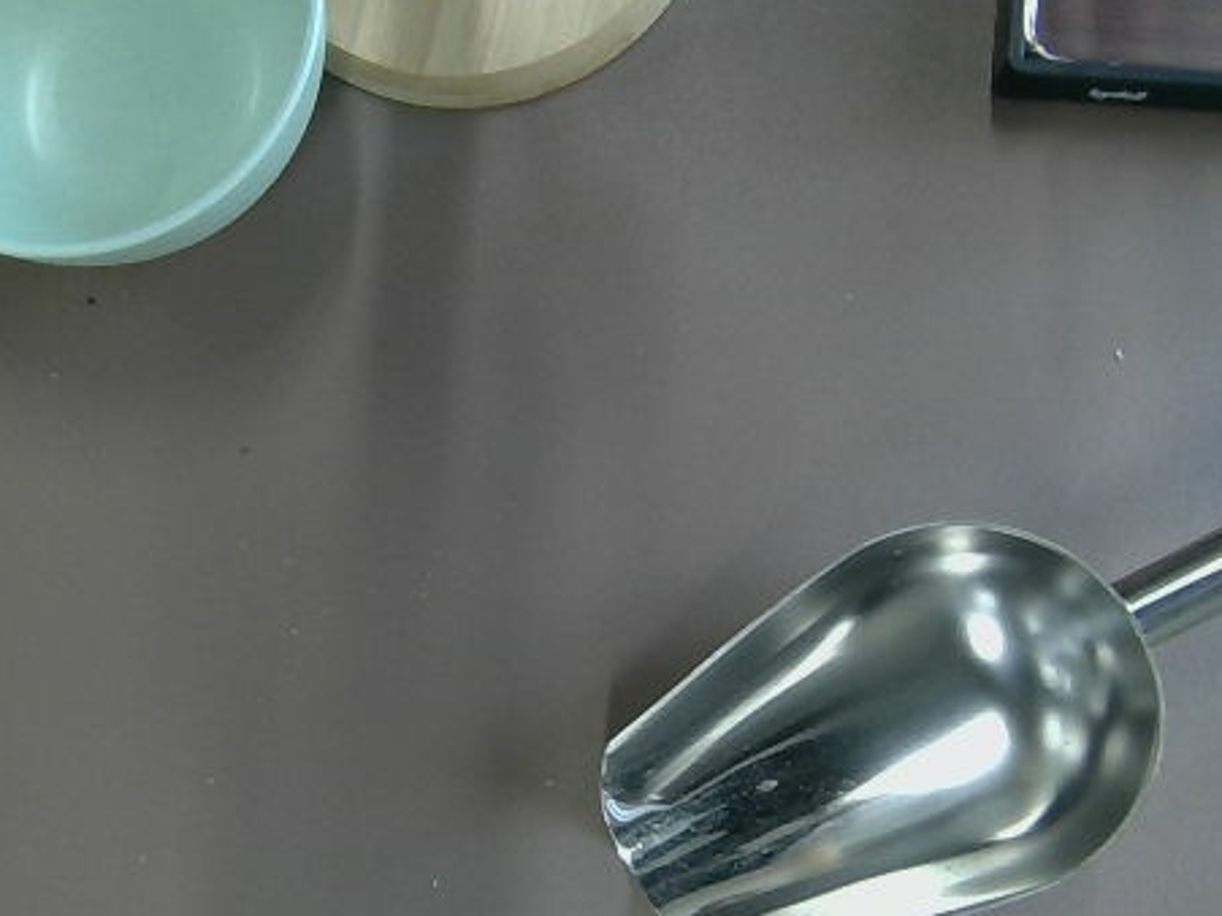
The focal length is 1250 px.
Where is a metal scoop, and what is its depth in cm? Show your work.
Pixel: (928, 733)
Endpoints: (1001, 530), (1095, 850)
Size in the image = √((1095 − 1001)² + (850 − 530)²) = 334 px
Actual size ≈ 8.6 cm
Distance from the camera = focal length × actual size ÷ size in the image = 1250 × 8.6 ÷ 334 = 32.2 cm
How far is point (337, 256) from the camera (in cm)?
36.9
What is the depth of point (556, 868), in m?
0.356
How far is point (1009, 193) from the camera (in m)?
0.360
